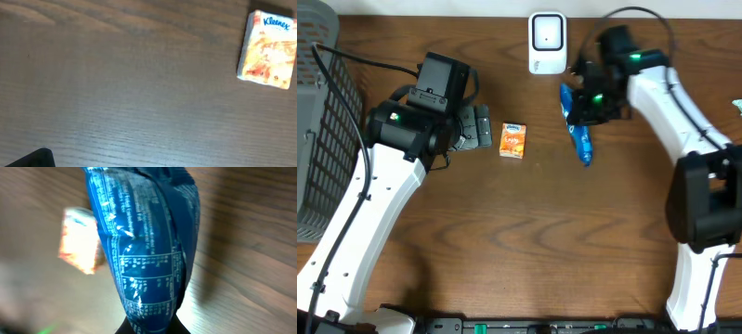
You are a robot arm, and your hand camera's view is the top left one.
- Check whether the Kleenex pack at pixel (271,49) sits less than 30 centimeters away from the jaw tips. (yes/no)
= yes
